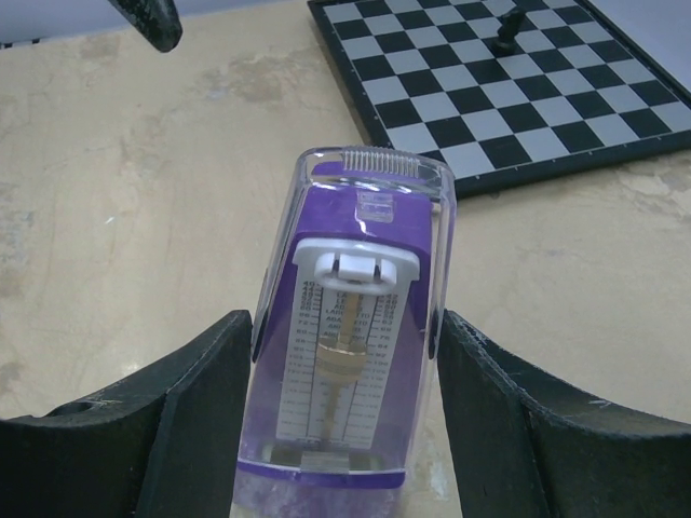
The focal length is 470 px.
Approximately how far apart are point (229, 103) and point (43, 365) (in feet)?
0.938

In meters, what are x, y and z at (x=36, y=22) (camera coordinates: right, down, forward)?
(-0.368, -0.282, 0.557)

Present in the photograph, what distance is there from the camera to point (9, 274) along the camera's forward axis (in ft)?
1.148

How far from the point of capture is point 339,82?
48.3 centimetres

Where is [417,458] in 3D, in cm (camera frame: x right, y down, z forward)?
(4.3, 12.0, 27.9)

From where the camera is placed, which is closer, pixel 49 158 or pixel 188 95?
pixel 49 158

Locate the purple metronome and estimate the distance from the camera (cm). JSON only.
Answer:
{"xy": [349, 345], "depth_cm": 12.0}

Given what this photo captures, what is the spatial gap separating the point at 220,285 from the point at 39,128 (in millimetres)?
260

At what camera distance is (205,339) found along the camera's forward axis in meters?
0.115

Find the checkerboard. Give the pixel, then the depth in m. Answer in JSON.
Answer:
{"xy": [530, 81], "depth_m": 0.453}

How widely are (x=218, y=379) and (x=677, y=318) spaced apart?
354 mm

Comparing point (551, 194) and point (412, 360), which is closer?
point (412, 360)

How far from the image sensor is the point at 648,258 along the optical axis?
364 millimetres

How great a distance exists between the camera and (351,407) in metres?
0.130

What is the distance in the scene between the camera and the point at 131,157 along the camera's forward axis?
42.1cm

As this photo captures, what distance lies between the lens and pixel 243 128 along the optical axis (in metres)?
0.443

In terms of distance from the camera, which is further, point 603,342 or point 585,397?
point 603,342

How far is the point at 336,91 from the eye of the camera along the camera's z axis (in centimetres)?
47.5
